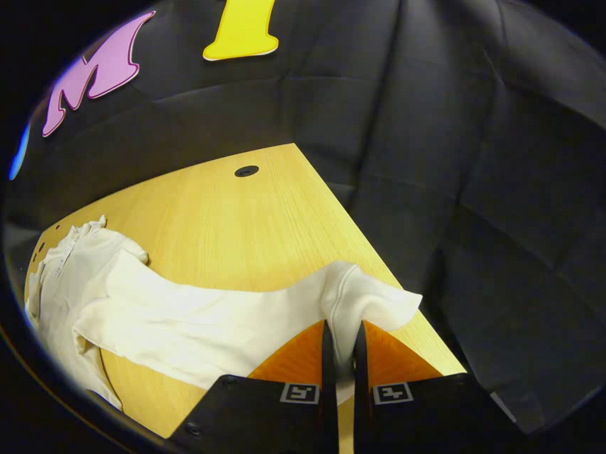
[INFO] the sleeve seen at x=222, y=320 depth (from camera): 179 millimeters
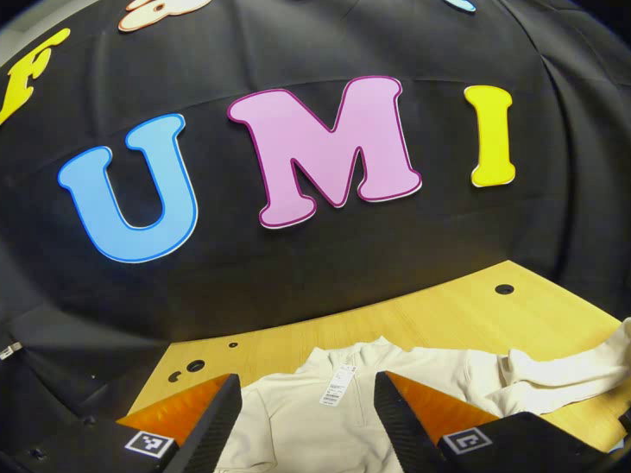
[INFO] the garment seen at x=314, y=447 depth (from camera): 289 millimeters
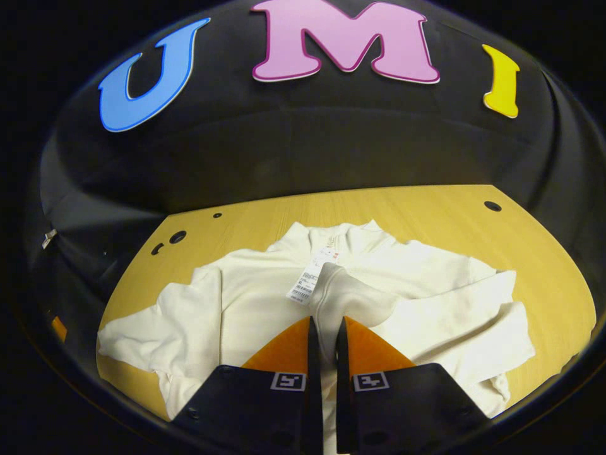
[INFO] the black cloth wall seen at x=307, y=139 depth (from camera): 388 millimeters
